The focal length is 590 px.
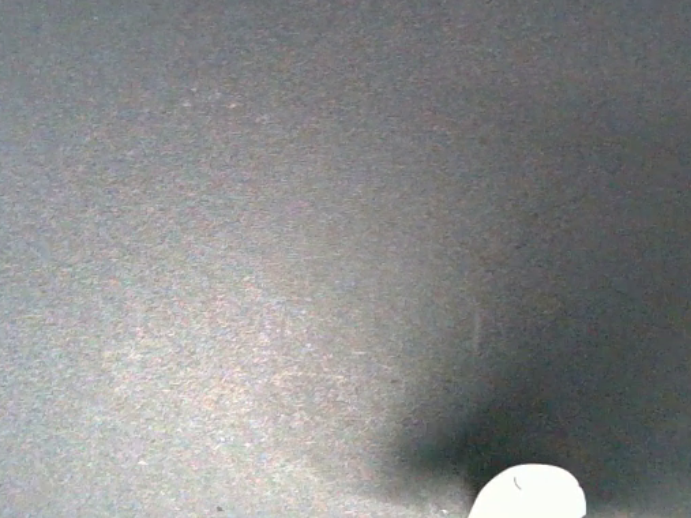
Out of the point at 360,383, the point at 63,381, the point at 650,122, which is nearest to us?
the point at 650,122

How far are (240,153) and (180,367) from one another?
0.160 feet

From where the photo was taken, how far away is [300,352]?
0.13 metres

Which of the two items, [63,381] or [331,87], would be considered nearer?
[331,87]

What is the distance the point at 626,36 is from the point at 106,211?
0.370 ft

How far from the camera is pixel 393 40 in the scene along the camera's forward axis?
114 mm

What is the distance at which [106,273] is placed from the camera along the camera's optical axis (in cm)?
13.8

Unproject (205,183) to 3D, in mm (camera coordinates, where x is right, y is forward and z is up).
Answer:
(-29, 129, 16)

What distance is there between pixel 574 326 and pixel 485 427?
0.03 metres

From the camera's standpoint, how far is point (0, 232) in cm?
14.5

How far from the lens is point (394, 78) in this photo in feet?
0.38

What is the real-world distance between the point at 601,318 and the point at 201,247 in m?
0.08

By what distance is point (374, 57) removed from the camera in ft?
0.38

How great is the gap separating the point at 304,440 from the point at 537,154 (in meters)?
0.08

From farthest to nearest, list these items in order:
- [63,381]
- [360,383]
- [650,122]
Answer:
[63,381] > [360,383] > [650,122]

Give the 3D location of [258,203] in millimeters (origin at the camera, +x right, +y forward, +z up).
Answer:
(-18, 126, 12)

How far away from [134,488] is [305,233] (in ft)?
0.24

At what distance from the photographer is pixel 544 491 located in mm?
114

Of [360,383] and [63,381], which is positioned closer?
[360,383]

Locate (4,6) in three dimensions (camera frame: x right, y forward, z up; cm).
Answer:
(-7.3, 13.7, 5.5)

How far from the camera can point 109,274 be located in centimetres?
13.8

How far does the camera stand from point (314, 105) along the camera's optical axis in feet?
0.39
